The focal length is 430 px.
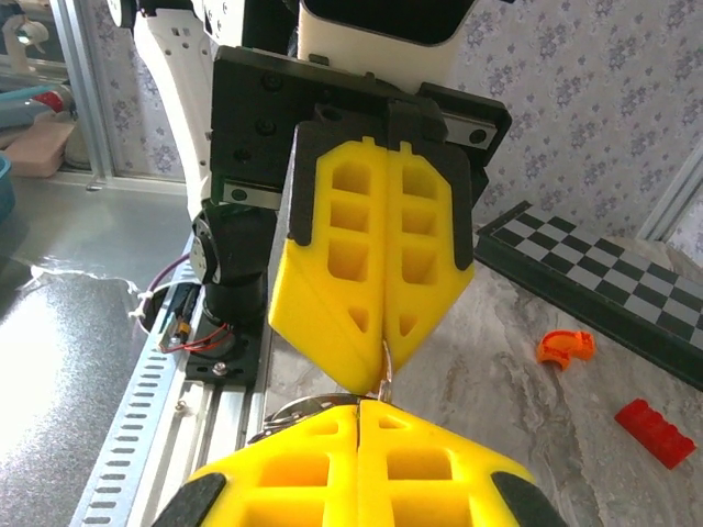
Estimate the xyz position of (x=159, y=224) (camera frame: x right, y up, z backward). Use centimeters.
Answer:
(-27.8, 5.7, -61.5)

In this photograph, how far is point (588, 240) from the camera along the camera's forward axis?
0.68 m

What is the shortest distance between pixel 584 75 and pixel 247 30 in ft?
2.06

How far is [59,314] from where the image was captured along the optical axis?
46.0cm

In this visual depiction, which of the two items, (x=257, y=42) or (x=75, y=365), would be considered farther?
(x=75, y=365)

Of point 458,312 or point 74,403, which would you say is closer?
point 74,403

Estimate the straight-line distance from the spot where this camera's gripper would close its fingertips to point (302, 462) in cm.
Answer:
2.3

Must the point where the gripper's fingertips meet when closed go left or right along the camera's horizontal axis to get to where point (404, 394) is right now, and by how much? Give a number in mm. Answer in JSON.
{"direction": "right", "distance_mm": 53}

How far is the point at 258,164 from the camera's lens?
0.15m

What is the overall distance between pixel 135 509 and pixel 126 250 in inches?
13.23

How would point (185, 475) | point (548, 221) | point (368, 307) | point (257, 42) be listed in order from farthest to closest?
point (548, 221) → point (185, 475) → point (257, 42) → point (368, 307)

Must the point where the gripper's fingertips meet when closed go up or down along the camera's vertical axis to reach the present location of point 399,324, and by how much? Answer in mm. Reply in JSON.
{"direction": "up", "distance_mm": 21}

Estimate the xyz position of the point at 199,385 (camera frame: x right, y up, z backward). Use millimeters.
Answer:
(-151, -120, -420)

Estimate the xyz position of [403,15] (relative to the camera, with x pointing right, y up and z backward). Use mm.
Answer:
(13, 64, -109)

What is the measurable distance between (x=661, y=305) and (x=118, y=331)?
673 mm

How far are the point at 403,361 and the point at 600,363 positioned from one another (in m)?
0.52

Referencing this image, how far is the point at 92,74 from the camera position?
0.61 metres

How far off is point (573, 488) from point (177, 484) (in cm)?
35.0

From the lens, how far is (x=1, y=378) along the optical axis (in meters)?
0.40

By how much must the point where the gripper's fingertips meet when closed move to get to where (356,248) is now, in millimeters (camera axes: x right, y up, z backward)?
(0, 39, -14)

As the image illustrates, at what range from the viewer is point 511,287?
2.029 ft

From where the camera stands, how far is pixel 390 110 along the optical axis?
4.98 inches

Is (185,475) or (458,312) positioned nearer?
(185,475)

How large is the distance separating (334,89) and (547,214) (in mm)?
691

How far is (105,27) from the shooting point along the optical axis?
589 millimetres

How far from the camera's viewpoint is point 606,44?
2.097 feet

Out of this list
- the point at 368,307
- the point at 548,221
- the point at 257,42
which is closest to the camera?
the point at 368,307
